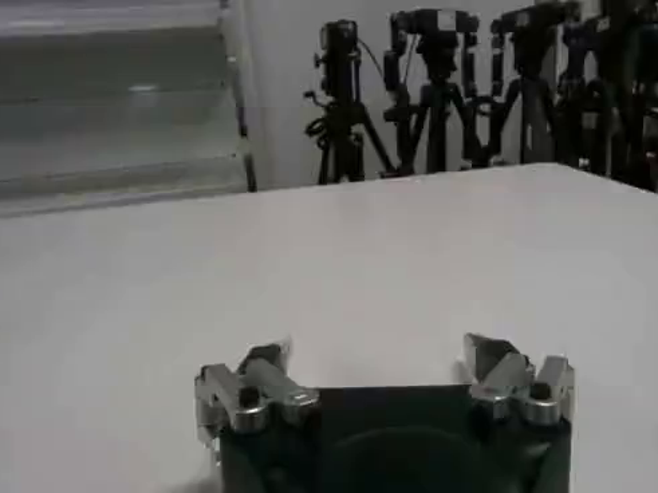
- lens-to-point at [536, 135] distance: 1161 millimeters
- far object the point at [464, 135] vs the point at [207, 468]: the point at [464, 135]
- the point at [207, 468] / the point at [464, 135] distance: 1262 millimeters
